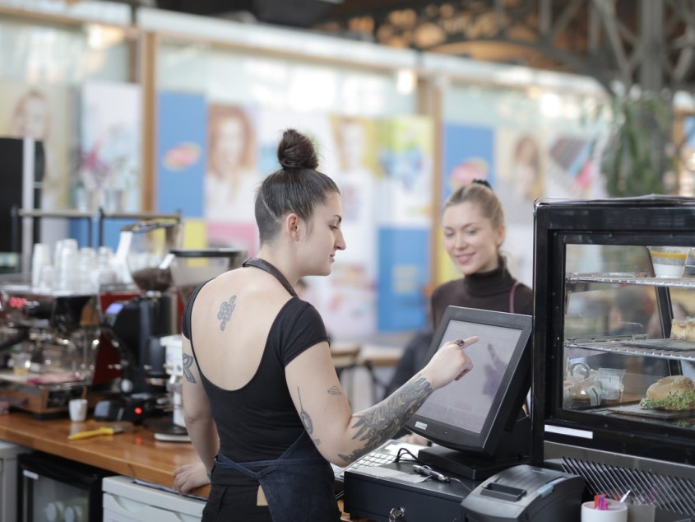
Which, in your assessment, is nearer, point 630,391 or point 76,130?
point 630,391

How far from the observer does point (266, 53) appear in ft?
29.6

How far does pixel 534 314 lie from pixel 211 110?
264 inches

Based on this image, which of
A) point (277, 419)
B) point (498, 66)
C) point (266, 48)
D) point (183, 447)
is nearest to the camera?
point (277, 419)

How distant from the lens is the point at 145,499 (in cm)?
299

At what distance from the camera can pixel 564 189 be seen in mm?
11171

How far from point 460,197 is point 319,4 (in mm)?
5387

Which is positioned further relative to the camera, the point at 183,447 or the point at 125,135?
the point at 125,135

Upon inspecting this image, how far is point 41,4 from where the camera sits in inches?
298

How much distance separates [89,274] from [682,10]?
6706 millimetres

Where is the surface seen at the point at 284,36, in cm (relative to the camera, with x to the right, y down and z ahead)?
(-63, -222, 919)

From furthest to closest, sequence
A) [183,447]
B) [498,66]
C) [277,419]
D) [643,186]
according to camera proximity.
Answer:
[498,66] → [643,186] → [183,447] → [277,419]

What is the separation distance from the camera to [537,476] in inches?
85.0

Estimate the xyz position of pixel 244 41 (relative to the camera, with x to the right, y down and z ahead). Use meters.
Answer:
(-0.98, -2.09, 8.86)

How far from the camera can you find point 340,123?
31.2 feet

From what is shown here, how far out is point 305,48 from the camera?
30.6ft

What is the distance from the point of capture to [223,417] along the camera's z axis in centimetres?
229

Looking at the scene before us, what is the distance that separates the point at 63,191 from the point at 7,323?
12.3 ft

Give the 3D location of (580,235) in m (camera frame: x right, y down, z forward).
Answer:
(0.57, -0.06, 2.25)

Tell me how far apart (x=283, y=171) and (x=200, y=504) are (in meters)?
1.11

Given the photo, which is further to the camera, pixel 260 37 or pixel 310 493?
pixel 260 37

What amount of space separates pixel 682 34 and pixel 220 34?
8.33 meters

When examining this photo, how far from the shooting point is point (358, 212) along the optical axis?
31.7 ft
